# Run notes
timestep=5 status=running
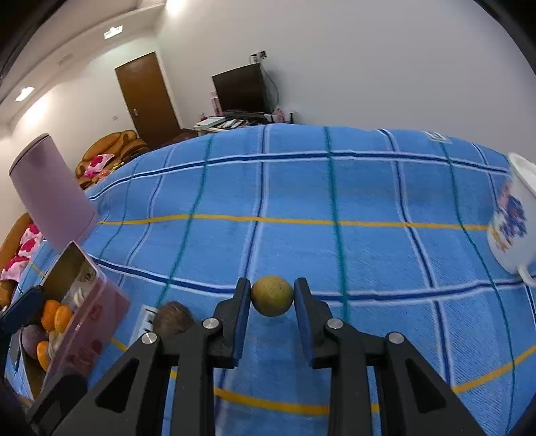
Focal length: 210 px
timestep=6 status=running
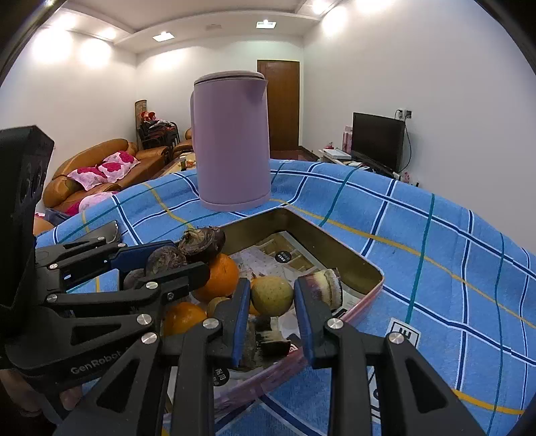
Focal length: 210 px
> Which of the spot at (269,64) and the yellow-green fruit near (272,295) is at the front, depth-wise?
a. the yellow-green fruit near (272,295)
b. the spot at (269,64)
a
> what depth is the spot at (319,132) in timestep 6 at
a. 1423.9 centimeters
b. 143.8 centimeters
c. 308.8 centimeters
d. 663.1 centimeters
c
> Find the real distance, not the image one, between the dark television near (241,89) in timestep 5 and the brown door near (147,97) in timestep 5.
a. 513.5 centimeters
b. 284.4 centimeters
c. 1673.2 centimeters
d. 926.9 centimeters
b
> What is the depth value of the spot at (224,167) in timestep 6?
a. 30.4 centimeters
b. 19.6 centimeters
a
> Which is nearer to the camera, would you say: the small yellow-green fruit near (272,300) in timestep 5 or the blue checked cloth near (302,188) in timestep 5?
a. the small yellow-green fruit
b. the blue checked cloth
a
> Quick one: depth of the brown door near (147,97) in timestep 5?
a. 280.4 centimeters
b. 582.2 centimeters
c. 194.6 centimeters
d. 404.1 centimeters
a
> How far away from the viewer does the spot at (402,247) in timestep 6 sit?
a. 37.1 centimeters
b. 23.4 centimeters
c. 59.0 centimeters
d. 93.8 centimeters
b
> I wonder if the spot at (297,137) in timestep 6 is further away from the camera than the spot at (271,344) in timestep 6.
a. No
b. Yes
b
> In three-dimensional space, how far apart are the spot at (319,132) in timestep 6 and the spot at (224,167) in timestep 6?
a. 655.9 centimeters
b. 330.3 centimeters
b
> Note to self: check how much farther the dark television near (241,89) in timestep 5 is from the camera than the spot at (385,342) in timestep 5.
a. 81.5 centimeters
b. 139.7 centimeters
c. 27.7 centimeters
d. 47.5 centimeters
b
